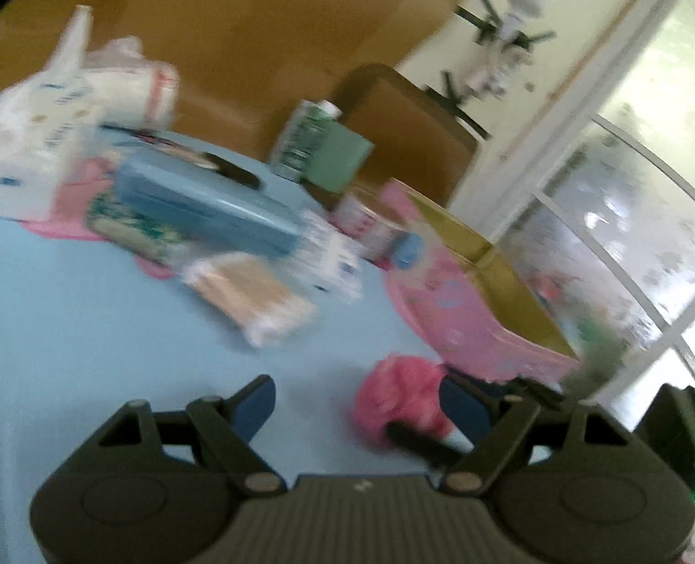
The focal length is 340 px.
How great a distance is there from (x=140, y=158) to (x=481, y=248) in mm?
629

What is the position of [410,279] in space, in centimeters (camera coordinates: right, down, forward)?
(7.3, -0.3, 39.0)

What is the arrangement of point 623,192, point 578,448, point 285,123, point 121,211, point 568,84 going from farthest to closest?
1. point 568,84
2. point 623,192
3. point 285,123
4. point 121,211
5. point 578,448

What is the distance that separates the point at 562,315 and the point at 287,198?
25.24 inches

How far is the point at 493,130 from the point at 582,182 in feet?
0.84

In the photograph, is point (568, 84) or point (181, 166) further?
point (568, 84)

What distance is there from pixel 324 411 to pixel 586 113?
3.044 feet

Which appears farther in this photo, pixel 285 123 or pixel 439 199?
pixel 439 199

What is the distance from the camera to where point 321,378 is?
0.22m

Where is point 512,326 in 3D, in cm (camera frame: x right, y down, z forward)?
(30.6, 8.0, 57.3)

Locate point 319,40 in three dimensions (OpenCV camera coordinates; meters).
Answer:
(-0.046, -0.369, 0.419)

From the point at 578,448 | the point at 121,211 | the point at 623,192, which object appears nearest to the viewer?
the point at 578,448

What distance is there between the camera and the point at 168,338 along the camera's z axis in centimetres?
16.8

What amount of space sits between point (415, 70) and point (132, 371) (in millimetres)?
613

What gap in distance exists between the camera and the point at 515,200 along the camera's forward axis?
782mm

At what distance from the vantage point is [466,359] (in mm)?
310

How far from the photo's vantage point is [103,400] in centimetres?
12.0

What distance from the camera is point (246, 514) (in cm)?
4.8

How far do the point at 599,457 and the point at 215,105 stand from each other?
21.70 inches

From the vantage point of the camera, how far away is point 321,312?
0.891 feet

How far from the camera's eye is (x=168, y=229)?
7.66 inches

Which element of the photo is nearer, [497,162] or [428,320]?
[428,320]

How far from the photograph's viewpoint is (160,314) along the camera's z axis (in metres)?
0.18
